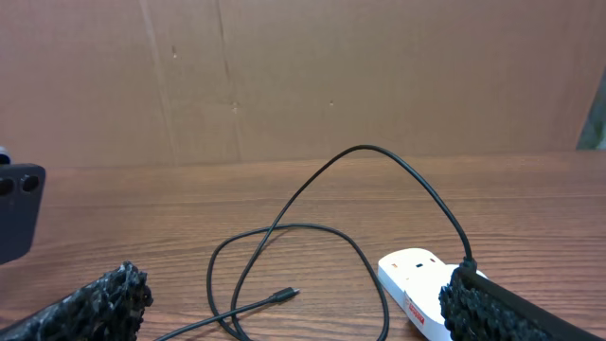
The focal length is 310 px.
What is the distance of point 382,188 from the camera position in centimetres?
51.3

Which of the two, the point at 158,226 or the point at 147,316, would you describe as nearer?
the point at 147,316

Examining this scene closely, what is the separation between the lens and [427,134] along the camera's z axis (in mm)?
607

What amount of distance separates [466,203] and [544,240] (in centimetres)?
10.5

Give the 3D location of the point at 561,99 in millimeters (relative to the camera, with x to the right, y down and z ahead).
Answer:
(481, -127, 561)

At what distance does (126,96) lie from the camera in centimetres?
61.7

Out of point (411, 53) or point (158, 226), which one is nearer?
point (158, 226)

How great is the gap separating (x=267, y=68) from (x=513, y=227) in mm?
467

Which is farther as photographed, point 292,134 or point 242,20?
point 292,134

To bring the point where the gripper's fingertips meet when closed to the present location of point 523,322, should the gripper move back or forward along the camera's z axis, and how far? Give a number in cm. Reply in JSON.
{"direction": "back", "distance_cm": 3.0}

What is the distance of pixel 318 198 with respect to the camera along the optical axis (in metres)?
0.500

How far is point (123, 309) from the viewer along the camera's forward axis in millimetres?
81

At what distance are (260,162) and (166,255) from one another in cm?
29.2

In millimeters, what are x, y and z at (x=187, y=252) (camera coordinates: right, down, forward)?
(-145, 108, 397)

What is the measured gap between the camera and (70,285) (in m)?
0.356

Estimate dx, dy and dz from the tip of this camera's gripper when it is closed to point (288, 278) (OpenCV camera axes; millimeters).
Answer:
(-13, 89, 249)

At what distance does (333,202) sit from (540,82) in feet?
1.445

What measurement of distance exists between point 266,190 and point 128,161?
357 millimetres

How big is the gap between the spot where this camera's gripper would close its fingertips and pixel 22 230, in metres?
0.244

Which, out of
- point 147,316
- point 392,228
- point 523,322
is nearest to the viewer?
point 523,322

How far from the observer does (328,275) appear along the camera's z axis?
0.346 meters

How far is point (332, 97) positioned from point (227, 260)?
1.182 feet

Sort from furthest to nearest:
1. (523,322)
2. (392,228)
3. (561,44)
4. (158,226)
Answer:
(561,44) > (158,226) > (392,228) > (523,322)

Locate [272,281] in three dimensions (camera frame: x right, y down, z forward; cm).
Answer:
(-3.1, 12.6, 34.3)

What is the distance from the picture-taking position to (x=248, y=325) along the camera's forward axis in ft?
0.962

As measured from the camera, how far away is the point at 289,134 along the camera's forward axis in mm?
626

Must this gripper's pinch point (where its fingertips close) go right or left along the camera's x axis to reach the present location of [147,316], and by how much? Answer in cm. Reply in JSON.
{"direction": "left", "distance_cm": 15.5}
